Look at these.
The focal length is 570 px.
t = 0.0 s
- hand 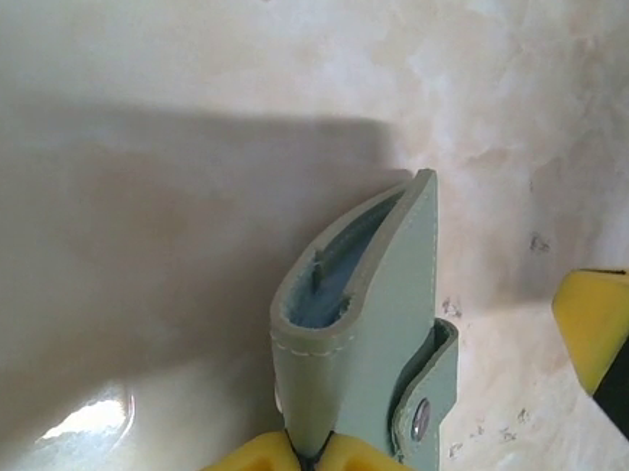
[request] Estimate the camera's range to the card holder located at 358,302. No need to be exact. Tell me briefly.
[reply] Its depth is about 9 cm.
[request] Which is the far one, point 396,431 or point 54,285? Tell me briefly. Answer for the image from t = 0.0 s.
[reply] It would be point 396,431.
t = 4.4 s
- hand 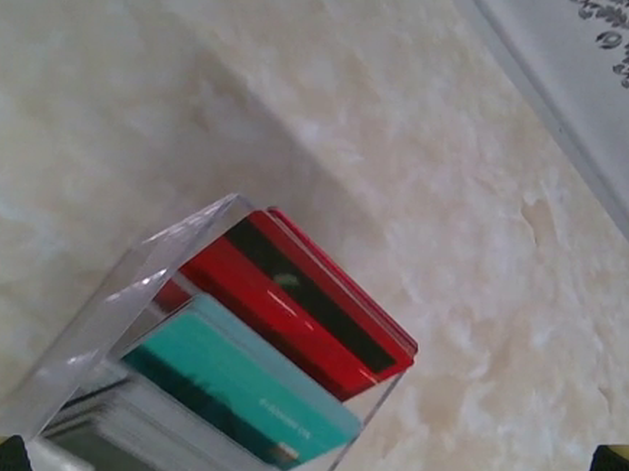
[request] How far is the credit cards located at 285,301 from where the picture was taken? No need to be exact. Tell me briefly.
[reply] Depth: 20 cm.
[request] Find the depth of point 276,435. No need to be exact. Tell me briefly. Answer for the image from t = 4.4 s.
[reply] It's about 21 cm away.
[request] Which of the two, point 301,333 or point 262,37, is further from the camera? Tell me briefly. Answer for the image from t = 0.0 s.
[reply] My answer is point 262,37.
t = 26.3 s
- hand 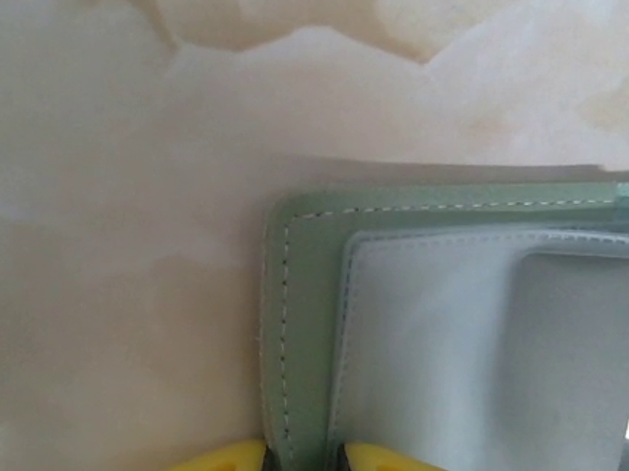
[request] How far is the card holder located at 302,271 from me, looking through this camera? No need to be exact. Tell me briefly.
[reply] I'd say 8 cm.
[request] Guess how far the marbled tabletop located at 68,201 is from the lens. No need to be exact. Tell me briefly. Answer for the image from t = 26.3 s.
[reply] Roughly 7 cm from the viewpoint.
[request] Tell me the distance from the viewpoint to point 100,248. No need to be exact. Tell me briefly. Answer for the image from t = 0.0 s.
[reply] Estimated at 10 cm.
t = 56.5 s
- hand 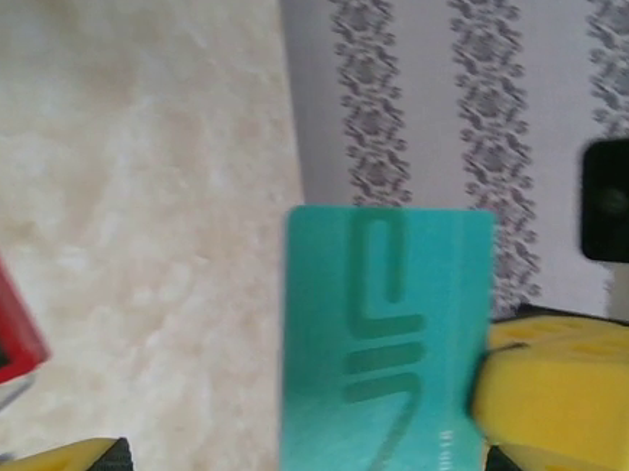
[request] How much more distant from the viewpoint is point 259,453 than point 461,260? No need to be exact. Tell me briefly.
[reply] Point 259,453 is farther by 37 cm.
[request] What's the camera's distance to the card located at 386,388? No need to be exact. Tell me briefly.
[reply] 11 cm, roughly.
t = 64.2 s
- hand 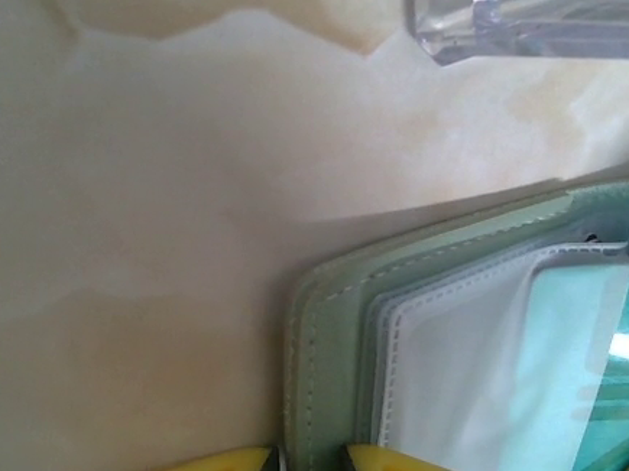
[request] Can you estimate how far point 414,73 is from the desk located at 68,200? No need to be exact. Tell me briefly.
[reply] Estimated: 5 cm.
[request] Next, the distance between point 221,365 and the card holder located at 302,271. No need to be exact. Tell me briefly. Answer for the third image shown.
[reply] My estimate is 2 cm.
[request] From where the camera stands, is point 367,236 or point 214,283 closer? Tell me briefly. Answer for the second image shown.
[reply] Looks like point 214,283.
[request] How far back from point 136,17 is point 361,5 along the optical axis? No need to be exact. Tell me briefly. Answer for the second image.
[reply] Just about 7 cm.
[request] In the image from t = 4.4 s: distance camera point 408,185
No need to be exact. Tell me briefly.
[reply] The depth is 32 cm.
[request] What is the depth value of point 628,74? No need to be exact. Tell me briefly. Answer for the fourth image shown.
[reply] Roughly 58 cm from the viewpoint.
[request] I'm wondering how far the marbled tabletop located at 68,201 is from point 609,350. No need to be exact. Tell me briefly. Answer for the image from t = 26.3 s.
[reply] It comes to 9 cm.
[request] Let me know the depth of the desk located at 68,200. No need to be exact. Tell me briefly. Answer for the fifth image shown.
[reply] I'd say 6 cm.
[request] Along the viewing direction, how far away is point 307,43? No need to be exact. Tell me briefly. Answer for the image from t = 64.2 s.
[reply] Around 7 cm.
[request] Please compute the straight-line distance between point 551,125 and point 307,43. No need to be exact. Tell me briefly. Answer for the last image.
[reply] Straight line: 5 cm.
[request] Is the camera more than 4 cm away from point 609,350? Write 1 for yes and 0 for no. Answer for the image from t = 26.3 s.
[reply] 1
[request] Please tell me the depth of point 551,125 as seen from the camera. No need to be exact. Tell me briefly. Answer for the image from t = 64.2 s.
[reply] It's roughly 10 cm from the lens.
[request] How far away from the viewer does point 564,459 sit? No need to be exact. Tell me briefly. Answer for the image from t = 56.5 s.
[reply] 8 cm, roughly.
